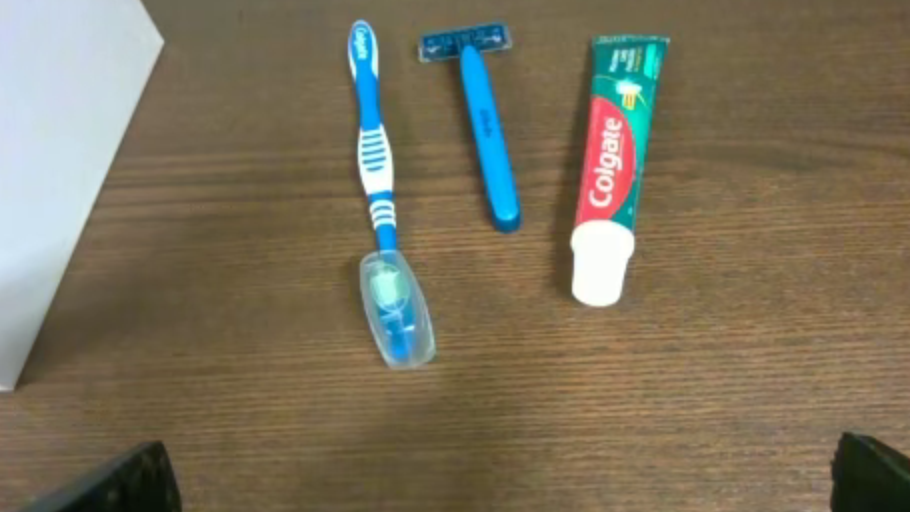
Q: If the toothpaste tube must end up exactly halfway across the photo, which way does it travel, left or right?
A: left
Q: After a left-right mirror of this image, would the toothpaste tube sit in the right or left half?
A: left
